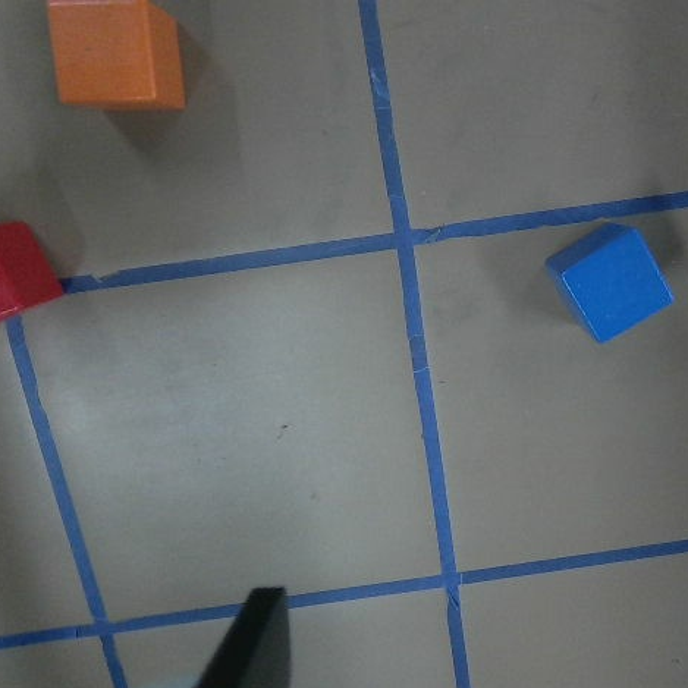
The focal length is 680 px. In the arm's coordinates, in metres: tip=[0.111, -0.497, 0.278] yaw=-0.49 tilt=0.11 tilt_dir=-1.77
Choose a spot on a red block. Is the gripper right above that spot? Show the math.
Red block: at (12, 279)
Spot straight below the gripper: (446, 357)
Gap right in the image ~ -0.239 m
Gap up in the image ~ 0.061 m
Image right, in the arm's axes = (cos(yaw), sin(yaw)) = (cos(-0.49), sin(-0.49)) = (0.882, -0.471)
Image up, in the arm's axes = (-sin(yaw), cos(yaw)) = (0.471, 0.882)
Move = gap right * image right + gap up * image up = -0.239 * (0.882, -0.471) + 0.061 * (0.471, 0.882) = (-0.182, 0.166) m
New position = tip + move = (0.111, -0.497) + (-0.182, 0.166) = (-0.071, -0.331) m
Length of the move = sqrt((-0.182)**2 + 0.166**2) = 0.246 m
Lined up (within 0.02 m)? 0.246 >= 0.02, so no
